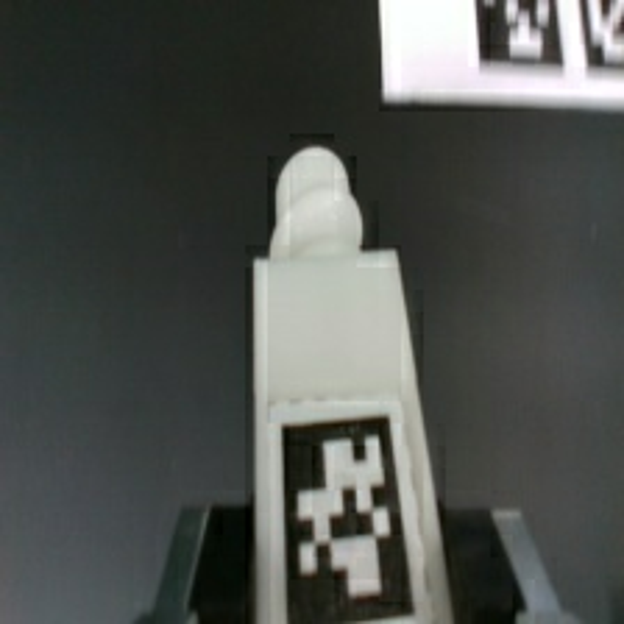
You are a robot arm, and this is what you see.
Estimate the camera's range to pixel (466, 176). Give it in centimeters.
22.4 cm

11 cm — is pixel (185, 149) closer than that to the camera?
no

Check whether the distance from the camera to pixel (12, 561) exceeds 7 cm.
yes

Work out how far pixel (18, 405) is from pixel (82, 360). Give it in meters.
0.028 m

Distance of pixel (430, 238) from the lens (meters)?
0.218 m

